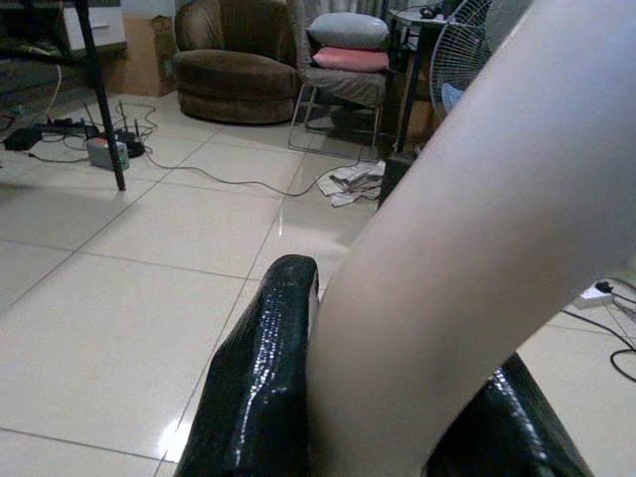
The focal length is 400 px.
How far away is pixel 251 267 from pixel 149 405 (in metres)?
0.426

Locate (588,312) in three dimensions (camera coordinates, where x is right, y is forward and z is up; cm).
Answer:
(68.7, 102.3, -19.9)

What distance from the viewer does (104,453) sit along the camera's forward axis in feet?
2.232

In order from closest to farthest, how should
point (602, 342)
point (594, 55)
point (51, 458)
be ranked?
point (594, 55) → point (51, 458) → point (602, 342)

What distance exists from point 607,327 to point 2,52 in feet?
5.881

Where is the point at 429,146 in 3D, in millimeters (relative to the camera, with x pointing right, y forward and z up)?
(18, 66, 15)

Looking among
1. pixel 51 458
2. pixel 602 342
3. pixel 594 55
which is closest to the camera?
pixel 594 55

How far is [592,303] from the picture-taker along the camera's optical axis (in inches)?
40.60

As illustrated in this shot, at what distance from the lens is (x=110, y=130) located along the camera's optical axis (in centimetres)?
126.3

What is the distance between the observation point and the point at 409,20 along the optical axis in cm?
107.6

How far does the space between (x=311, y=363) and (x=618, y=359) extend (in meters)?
1.114

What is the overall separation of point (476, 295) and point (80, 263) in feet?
3.852

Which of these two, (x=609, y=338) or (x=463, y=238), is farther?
(x=609, y=338)

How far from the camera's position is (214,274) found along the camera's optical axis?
1.046 metres

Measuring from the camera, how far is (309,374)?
0.061 m

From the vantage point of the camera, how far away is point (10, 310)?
898 millimetres

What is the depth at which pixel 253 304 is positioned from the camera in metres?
0.071

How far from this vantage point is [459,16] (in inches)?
36.72

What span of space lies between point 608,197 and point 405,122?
1239mm

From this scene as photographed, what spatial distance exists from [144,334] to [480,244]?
0.937 m

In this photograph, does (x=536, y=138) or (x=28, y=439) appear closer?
(x=536, y=138)

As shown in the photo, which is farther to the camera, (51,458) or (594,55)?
(51,458)

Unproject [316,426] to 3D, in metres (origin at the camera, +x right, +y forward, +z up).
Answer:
(0.000, 0.061, -0.029)
